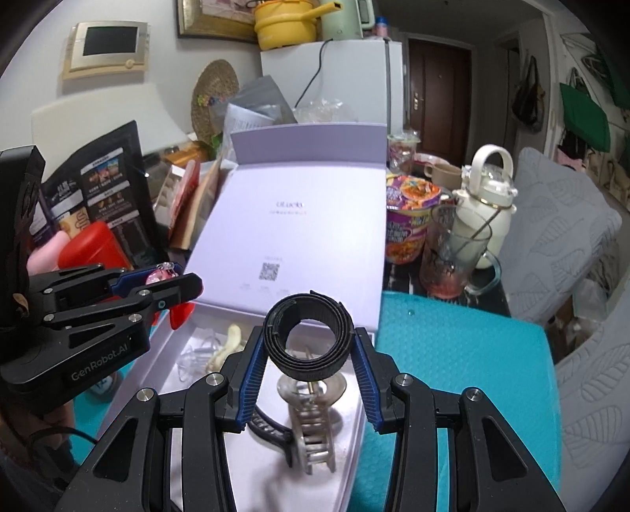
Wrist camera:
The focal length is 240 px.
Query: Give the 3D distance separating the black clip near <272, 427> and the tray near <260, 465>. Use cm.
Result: 4.3 cm
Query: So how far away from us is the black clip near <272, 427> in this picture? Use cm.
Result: 17.3 cm
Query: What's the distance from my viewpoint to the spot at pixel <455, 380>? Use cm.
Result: 19.9 cm
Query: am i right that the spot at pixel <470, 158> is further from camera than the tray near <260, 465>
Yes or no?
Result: yes
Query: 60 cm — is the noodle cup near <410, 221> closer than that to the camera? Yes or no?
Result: yes
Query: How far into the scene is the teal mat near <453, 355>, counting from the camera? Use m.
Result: 0.220 m
